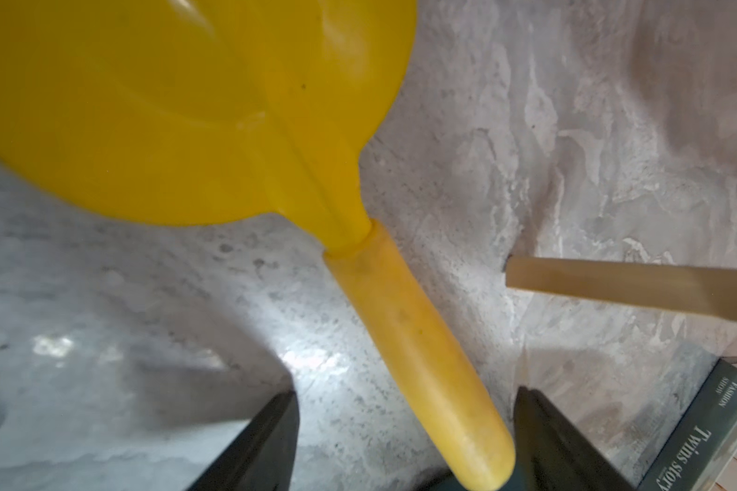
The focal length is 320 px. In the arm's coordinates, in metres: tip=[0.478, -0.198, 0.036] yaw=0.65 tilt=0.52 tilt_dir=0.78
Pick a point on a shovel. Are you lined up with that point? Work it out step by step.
Shovel: at (403, 326)
Spot straight below the gripper: (407, 402)
Error right in the picture ≈ -0.002 m
Error up in the picture ≈ 0.029 m
Picture right, in the arm's axes = (cos(yaw), sin(yaw)) = (cos(0.65), sin(0.65)) = (0.796, 0.605)
Picture up, in the arm's axes = (-sin(yaw), cos(yaw)) = (-0.605, 0.796)
Move = error right × picture right + error up × picture up = -0.002 × (0.796, 0.605) + 0.029 × (-0.605, 0.796) = (-0.019, 0.022) m
New position = tip + move = (0.478, -0.198) + (-0.019, 0.022) = (0.459, -0.176) m
Length of the move = √((-0.019)² + 0.022²) = 0.029 m
Lined up (within 0.02 m)? 0.029 ≥ 0.02, so no
